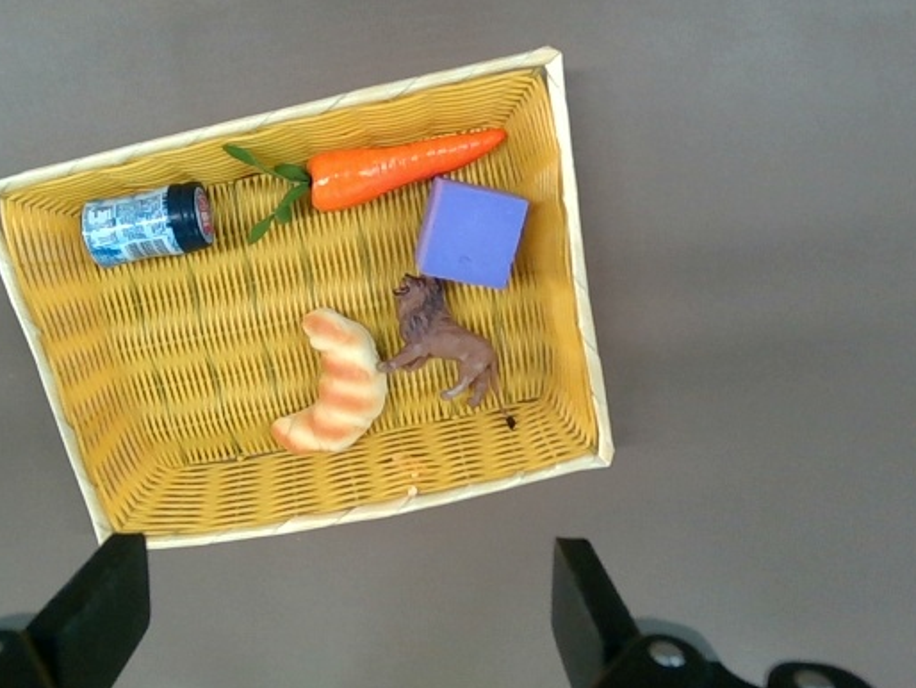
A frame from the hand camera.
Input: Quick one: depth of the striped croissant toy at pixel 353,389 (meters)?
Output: 0.512
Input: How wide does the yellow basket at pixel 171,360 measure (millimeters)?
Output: 384
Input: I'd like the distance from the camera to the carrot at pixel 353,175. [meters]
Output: 0.474
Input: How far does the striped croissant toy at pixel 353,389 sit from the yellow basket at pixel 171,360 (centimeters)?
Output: 14.9
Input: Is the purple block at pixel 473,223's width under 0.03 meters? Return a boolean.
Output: false
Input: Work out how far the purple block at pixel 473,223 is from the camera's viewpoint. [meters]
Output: 0.456
